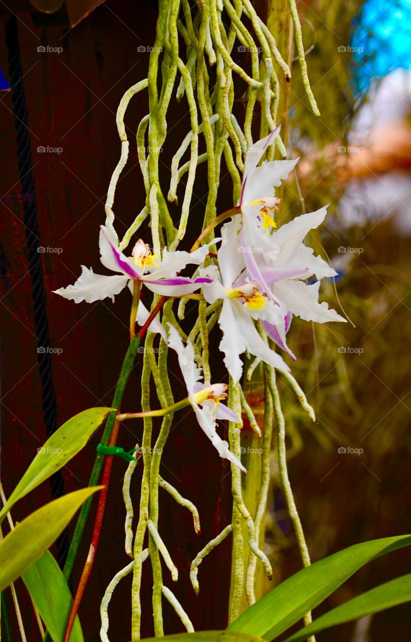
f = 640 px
Q: How long is the green plant clip? Tell me briefly.
A: It comes to about 0.7 inches.
Q: which one closer to camera, the hanging root at column 284, row 474 or the white orchid flower at column 259, row 201? Tell me briefly.
A: The white orchid flower is the nearer one.
Q: Measure the width of the orchid flower cluster from the image. Tell me briefly.
A: 5.3 inches wide.
Q: The white orchid flower at column 259, row 201 — how long is it? Tell me briefly.
A: around 2.6 inches
